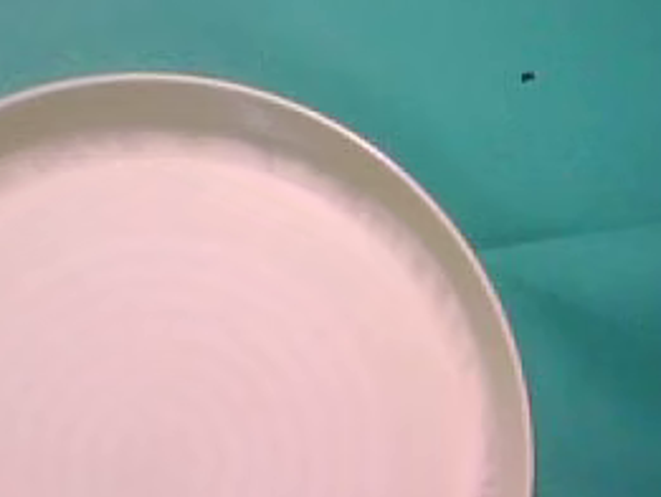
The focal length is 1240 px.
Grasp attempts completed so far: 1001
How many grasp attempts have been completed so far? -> 1001 grasp attempts have been completed so far.
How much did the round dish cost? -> The photo can't show what the dish cost, so I can't tell.
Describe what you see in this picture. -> Part of a round, pale pinkish dish with a raised rim sits on a teal surface, with a small dark speck at the upper right.
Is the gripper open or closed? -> I can't tell, because no gripper is visible in the photo.
The plate at pixel [105, 450] closer than 9.9 inches to the lens? -> no
Say the depth of the surface at [201, 303]. Use inches. A rough figure will do. Number only. -> 13
